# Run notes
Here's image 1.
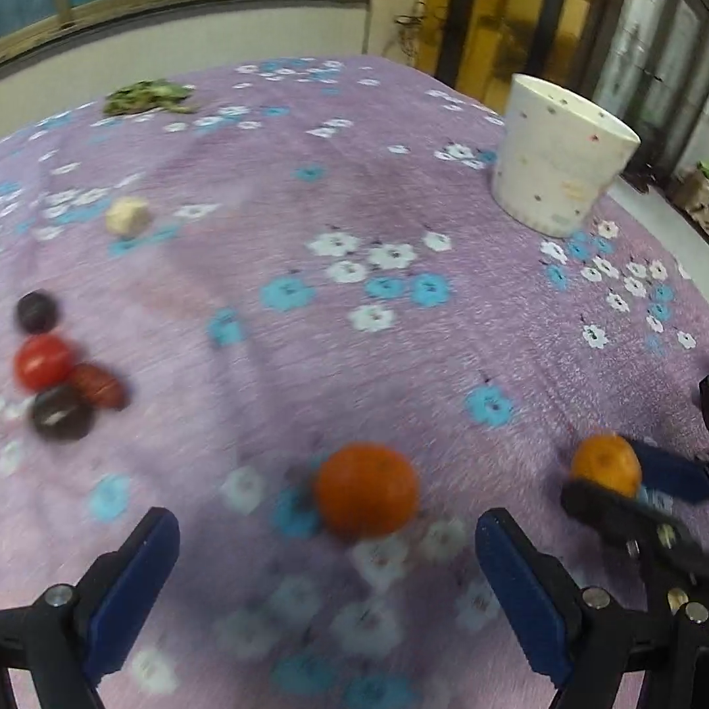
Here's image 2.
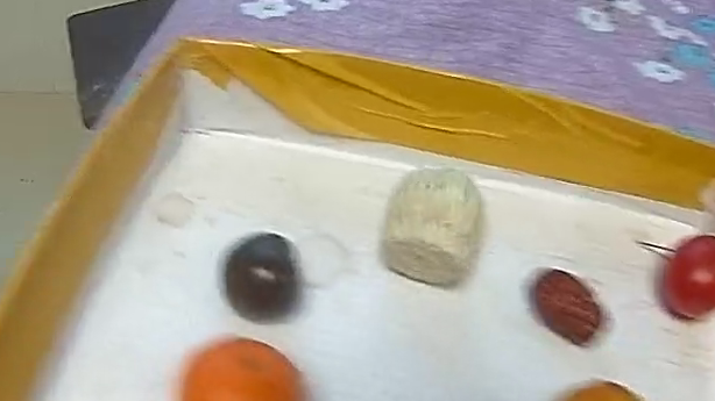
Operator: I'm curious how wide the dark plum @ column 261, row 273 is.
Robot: Just about 2.4 centimeters.
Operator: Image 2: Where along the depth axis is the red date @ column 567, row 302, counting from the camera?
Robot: About 23.2 centimeters.
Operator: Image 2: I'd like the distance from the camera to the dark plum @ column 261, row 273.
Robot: The camera is 21.0 centimeters from the dark plum @ column 261, row 273.
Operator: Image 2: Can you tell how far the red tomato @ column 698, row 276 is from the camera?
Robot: Looks like 23.7 centimeters.
